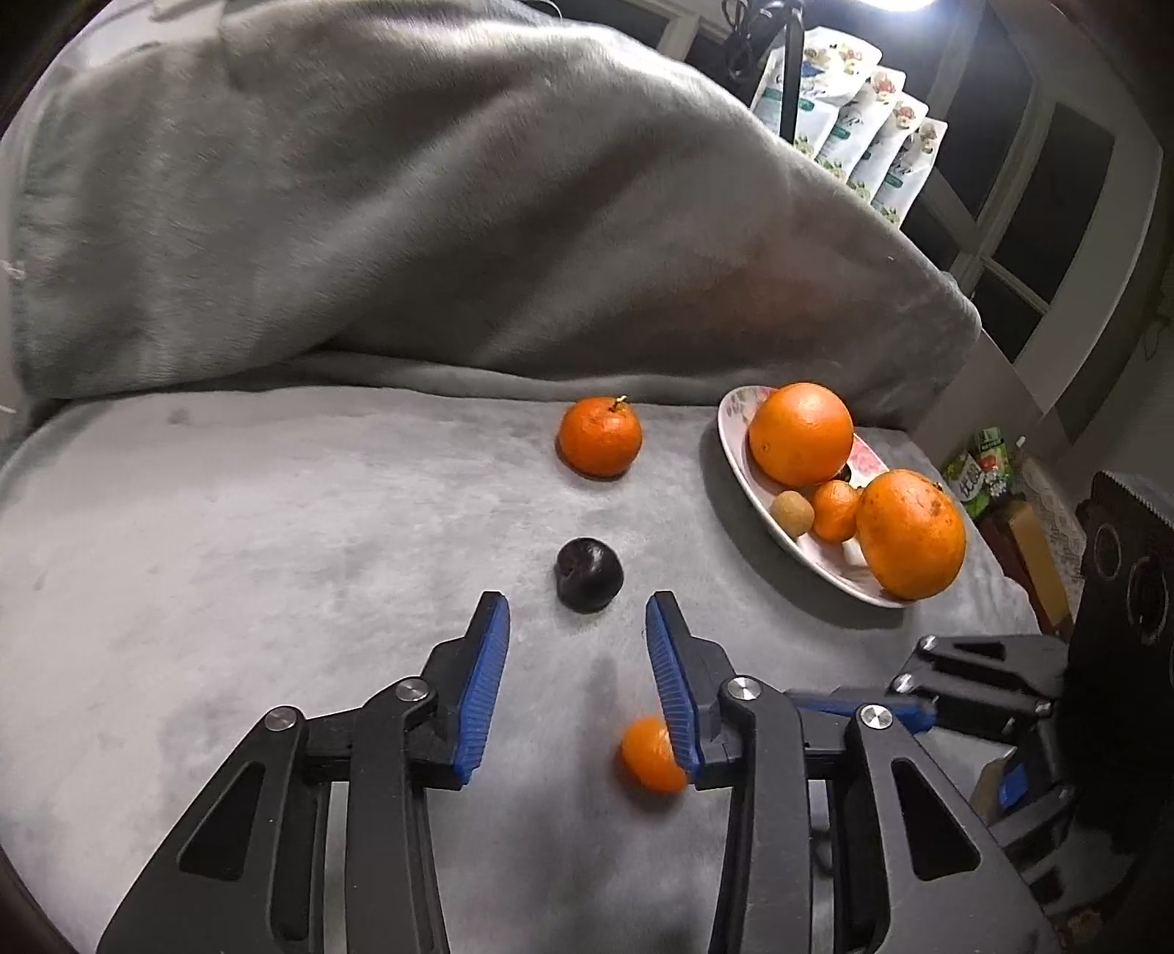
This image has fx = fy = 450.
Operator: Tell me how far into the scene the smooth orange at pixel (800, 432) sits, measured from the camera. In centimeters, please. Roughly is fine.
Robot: I'd say 23 centimeters.
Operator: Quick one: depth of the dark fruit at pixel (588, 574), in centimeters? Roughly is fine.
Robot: Estimated at 16 centimeters.
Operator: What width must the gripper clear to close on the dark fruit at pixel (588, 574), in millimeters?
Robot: Around 26 millimeters across.
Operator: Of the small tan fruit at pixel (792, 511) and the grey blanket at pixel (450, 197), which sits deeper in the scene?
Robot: The small tan fruit is the more distant one.
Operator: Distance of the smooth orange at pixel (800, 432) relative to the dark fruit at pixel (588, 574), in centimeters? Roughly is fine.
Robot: 15 centimeters
